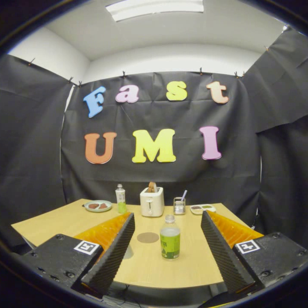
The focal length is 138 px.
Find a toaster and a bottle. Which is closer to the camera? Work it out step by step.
Toaster: pixel (151, 201), depth: about 72.2 cm
Bottle: pixel (170, 243), depth: about 30.9 cm
Depths: 30.9 < 72.2
Closer to the camera: bottle
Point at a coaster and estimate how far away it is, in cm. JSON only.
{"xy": [148, 237], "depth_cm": 49.2}
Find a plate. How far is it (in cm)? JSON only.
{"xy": [97, 206], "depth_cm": 77.3}
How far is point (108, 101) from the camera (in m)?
1.101
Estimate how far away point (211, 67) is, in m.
1.166
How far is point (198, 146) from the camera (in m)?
1.051
